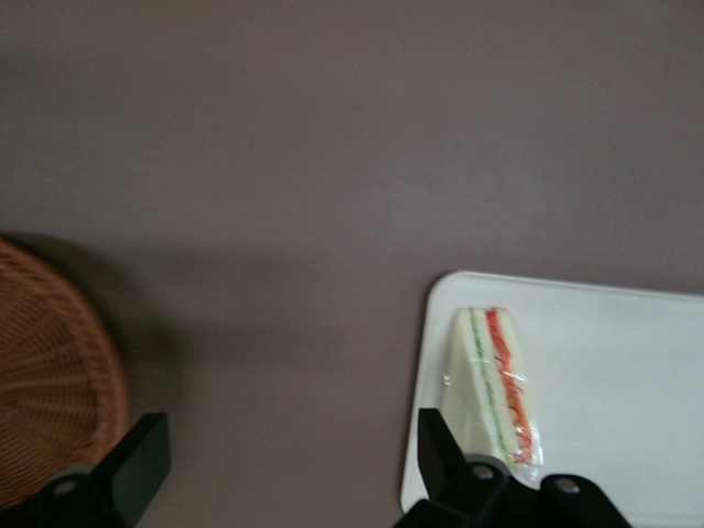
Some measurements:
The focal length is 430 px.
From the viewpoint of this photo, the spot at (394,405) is 41.9 cm away.
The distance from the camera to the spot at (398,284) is 40.5 cm.
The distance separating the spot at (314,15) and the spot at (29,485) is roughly 48.4 cm.
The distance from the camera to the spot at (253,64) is 37.0 cm.
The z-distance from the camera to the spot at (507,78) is 39.3 cm.
